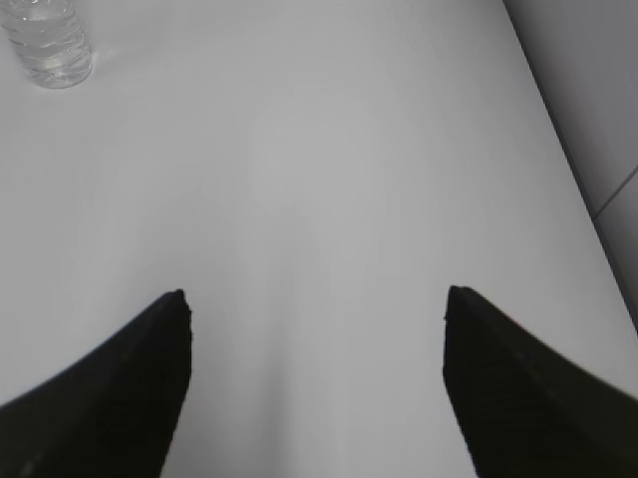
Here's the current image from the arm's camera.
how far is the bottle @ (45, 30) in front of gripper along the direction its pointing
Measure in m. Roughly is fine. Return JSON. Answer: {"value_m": 0.38}
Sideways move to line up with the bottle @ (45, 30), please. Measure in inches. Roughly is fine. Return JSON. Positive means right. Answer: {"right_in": -9}
